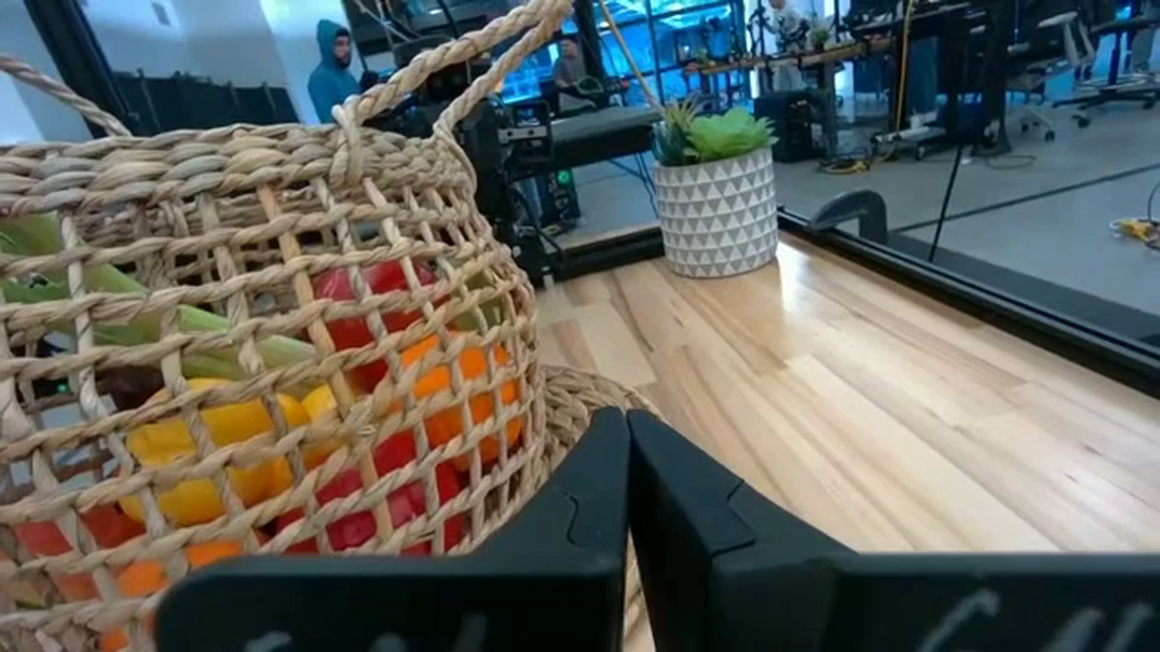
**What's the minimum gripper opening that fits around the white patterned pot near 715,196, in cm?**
About 12.3 cm.

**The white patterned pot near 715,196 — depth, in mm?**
That's 616 mm.

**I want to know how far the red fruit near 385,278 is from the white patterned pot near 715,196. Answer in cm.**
My estimate is 44.3 cm.

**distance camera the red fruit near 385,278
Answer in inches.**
Somewhere near 10.0 in.

